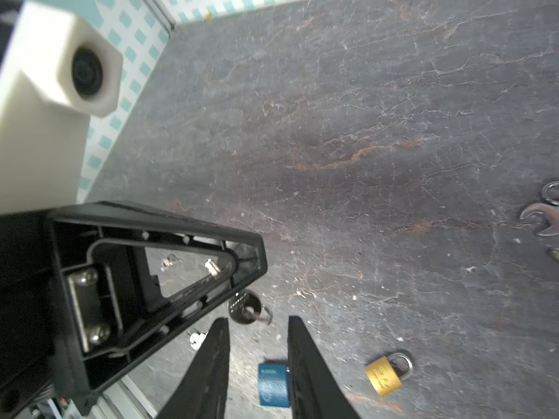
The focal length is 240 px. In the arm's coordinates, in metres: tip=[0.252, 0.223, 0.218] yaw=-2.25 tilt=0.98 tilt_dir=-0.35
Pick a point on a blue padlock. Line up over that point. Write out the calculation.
Blue padlock: pixel (273, 385)
Going straight down, the gripper lands at: (336, 322)
Gap right in the image ~ -0.074 m
Gap up in the image ~ -0.057 m
Image right, in the arm's axes = (cos(yaw), sin(yaw)) = (cos(-2.25), sin(-2.25)) = (-0.628, -0.778)
Image up, in the arm's axes = (-sin(yaw), cos(yaw)) = (0.778, -0.628)
Move = gap right * image right + gap up * image up = -0.074 * (-0.628, -0.778) + (-0.057) * (0.778, -0.628) = (0.002, 0.093) m
Goal = tip + move = (0.252, 0.223) + (0.002, 0.093) = (0.254, 0.316) m
Length of the move = sqrt(0.002**2 + 0.093**2) = 0.093 m
Lined up already (within 0.02 m)? 0.093 >= 0.02, so no
